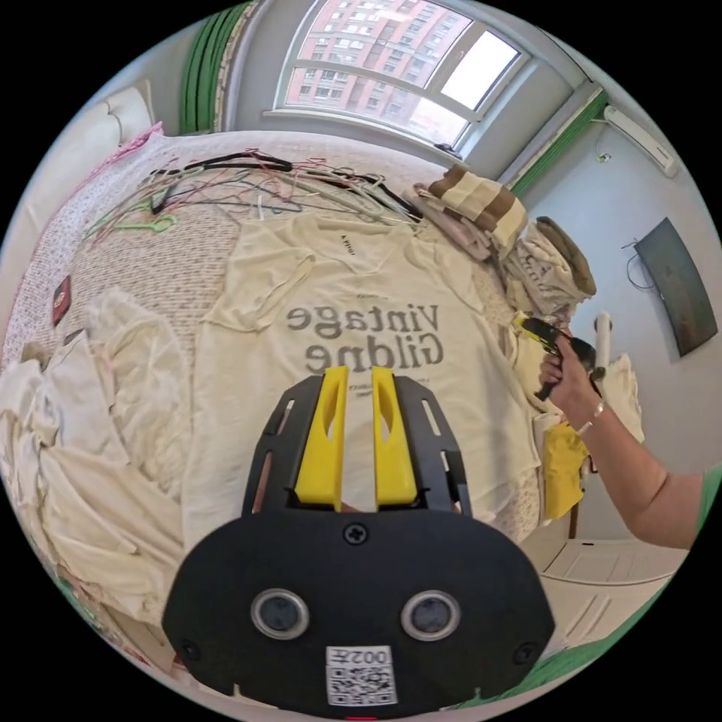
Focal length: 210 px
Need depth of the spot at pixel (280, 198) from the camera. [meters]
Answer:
About 0.465 meters.
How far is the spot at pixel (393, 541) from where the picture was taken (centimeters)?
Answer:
About 4.4 centimeters.
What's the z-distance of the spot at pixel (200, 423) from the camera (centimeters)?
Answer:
About 25.4 centimeters.
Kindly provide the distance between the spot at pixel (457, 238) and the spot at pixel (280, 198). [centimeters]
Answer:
About 57.6 centimeters.
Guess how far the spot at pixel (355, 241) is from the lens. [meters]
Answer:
About 0.480 meters.
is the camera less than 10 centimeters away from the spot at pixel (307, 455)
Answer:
Yes.
